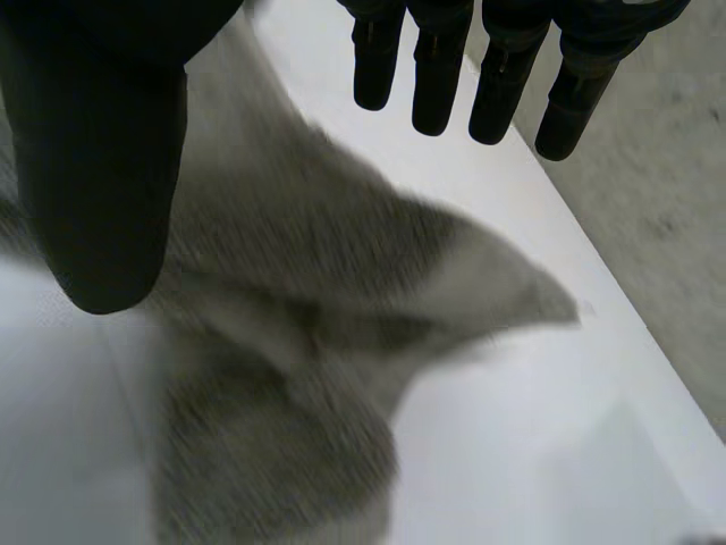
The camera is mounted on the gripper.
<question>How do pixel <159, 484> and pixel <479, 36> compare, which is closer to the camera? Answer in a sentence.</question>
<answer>I'd say pixel <159, 484>.</answer>
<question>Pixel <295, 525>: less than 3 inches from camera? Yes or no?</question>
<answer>no</answer>
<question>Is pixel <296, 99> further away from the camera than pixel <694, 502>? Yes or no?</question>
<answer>no</answer>
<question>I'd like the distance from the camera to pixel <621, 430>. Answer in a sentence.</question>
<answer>It's 13.6 inches away.</answer>
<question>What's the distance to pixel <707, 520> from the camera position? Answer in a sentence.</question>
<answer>Its depth is about 14.3 inches.</answer>
